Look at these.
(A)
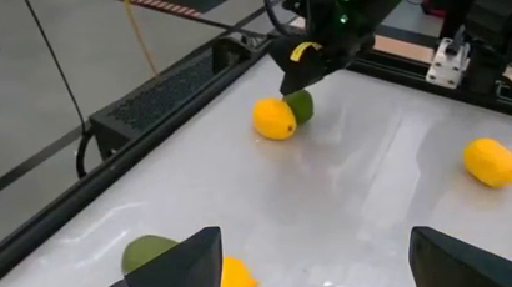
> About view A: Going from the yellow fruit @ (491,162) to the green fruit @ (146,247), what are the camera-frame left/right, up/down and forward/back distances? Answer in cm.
left by 37.2 cm, then down by 8.1 cm, then back by 12.6 cm
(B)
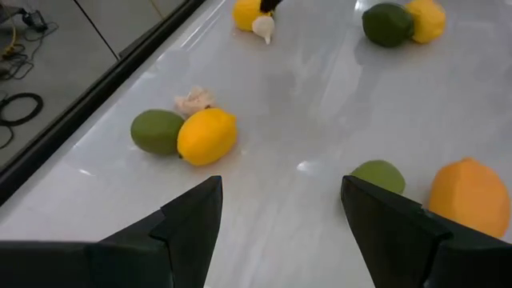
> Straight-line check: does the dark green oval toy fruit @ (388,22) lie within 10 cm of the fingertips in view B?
no
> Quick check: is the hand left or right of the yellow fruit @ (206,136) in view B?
right
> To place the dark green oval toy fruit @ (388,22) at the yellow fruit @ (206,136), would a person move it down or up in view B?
down
